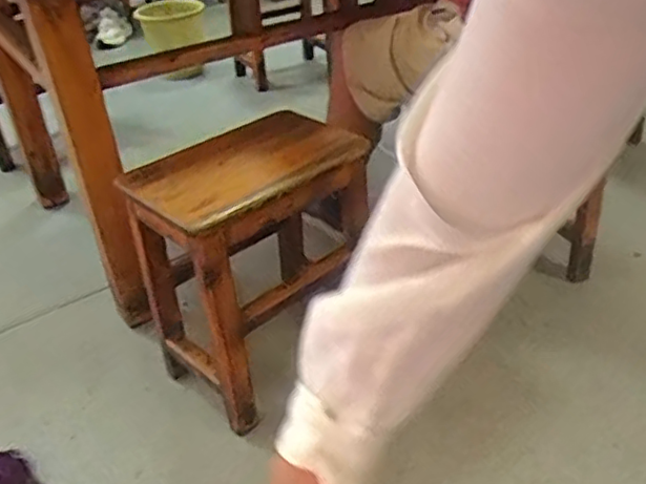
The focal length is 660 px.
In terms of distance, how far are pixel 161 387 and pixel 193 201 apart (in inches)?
19.12

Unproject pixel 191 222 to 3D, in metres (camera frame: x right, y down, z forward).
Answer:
(-0.193, -0.029, 0.976)

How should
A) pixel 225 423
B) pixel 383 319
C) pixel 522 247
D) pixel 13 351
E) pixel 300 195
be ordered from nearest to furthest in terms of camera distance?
pixel 522 247, pixel 383 319, pixel 300 195, pixel 225 423, pixel 13 351

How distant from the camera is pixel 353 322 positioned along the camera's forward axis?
0.357 meters

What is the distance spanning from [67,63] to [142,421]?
0.663m

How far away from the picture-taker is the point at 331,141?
45.30 inches

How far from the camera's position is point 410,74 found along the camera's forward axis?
1307 mm

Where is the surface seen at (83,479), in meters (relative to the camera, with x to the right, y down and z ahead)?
(-0.417, 0.413, 1.148)

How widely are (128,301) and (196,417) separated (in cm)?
34.8

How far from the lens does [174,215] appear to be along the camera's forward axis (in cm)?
98.4

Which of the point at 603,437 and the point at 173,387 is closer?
the point at 603,437

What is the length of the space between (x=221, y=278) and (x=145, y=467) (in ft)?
1.281

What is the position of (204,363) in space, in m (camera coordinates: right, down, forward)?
(-0.218, 0.224, 1.218)

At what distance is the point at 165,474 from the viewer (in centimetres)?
115.6

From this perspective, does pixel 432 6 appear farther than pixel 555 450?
Yes

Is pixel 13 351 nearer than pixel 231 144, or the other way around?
pixel 231 144

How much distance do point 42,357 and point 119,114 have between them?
41.04 inches

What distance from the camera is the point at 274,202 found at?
105.9cm

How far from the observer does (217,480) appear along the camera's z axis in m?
1.146

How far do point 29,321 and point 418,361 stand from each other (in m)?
1.388

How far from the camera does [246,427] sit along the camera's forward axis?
121.1 centimetres

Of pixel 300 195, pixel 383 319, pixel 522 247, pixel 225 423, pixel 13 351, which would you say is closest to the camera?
pixel 522 247

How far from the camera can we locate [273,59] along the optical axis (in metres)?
2.856
